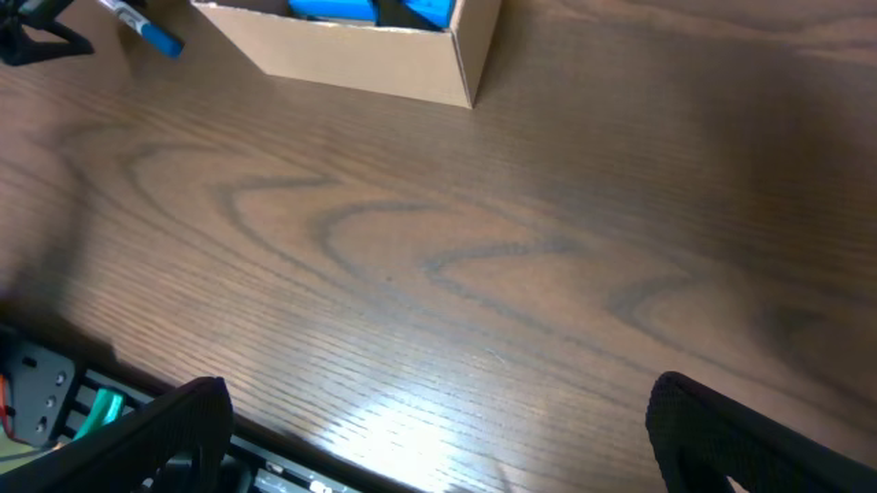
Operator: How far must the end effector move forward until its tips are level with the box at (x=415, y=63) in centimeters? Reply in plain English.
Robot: The approach-axis offset between the TCP and the box at (x=415, y=63) is 25.4cm.
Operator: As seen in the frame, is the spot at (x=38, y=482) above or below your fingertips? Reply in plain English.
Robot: The spot at (x=38, y=482) appears below the fingertips in the frame.
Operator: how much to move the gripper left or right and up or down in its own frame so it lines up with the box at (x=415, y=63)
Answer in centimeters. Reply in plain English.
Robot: The in-plane displacement from the gripper axis to the box at (x=415, y=63) amounts to 1.4cm to the left and 5.8cm up.
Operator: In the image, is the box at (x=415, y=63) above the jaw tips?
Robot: Yes.
